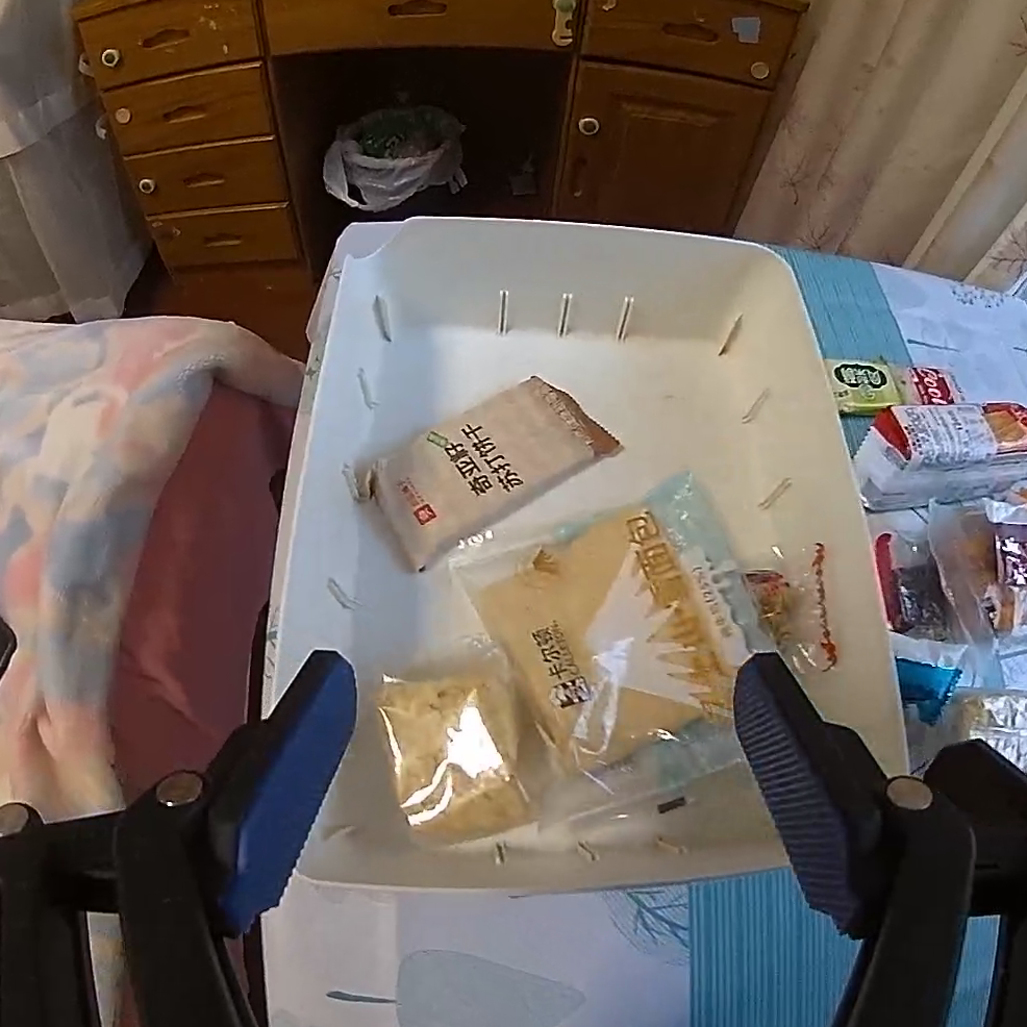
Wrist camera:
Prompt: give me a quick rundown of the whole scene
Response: An open gripper is over a white plastic tub holding a few packaged snacks. More snacks are laid out on the right, next to the tub. A wooden desk with drawers is in the background, and a pastel fluffy blanket is on the left.

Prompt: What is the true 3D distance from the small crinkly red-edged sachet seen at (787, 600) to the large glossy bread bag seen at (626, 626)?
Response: 79mm

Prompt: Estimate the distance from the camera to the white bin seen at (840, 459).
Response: 264mm

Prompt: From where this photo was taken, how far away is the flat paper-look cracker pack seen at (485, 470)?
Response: 320mm

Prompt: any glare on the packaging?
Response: yes, bright reflections on the clear plastic

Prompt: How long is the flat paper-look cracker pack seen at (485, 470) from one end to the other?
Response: 120mm

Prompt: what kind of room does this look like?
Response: It looks like a home interior, with a wooden desk, curtains and a fluffy blanket in view.

